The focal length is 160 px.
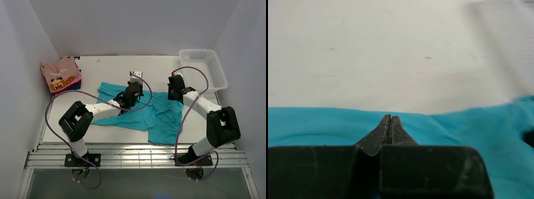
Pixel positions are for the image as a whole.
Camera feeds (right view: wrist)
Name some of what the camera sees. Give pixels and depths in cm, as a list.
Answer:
- teal cloth [318,125]: 27.5 cm

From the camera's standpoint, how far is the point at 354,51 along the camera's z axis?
35.4 centimetres

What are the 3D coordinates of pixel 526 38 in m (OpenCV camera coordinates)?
(0.365, -0.179, 0.459)

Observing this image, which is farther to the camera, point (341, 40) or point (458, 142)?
point (341, 40)

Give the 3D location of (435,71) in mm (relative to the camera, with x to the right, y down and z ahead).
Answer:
(83, -66, 363)

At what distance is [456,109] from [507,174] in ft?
0.450

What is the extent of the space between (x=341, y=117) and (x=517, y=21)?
57.2 centimetres

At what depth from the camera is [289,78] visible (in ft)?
1.003

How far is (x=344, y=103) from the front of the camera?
0.987 ft

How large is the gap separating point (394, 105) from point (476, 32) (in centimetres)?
31.9

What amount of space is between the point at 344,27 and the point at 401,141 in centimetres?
37.4

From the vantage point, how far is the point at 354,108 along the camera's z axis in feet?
0.982

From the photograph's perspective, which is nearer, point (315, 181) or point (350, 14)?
point (315, 181)

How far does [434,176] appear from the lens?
1.21 inches

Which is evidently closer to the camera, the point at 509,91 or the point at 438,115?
the point at 438,115

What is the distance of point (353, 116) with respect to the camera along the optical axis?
28.9 centimetres

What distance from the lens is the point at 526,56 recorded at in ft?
1.403

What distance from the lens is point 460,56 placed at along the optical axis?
0.393 metres
